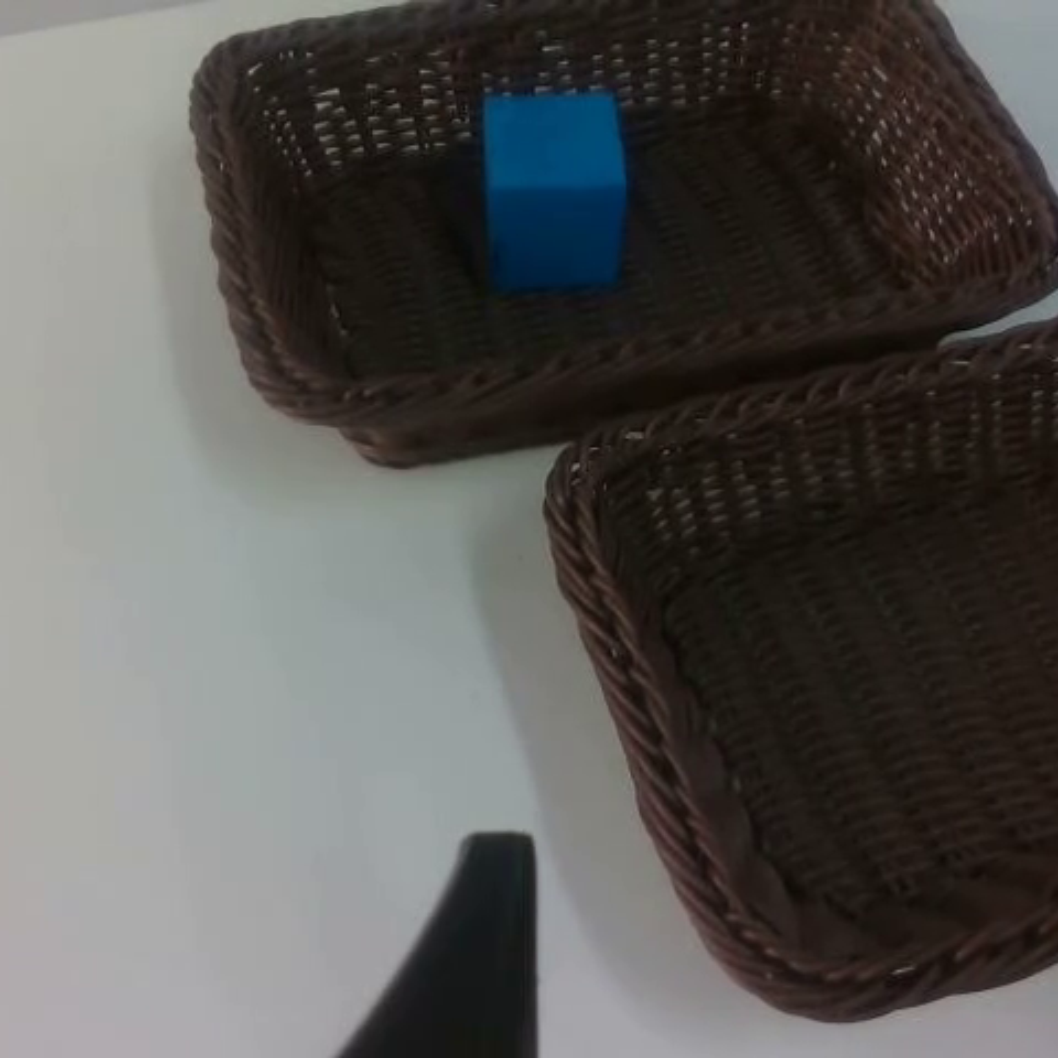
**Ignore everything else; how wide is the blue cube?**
4.9 cm.

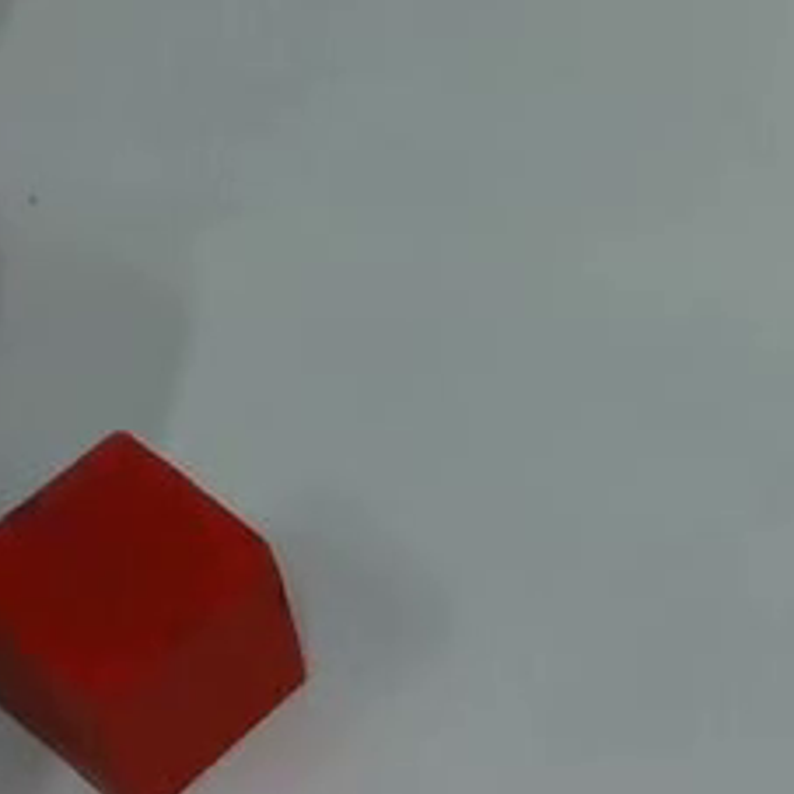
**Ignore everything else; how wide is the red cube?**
6.2 cm.

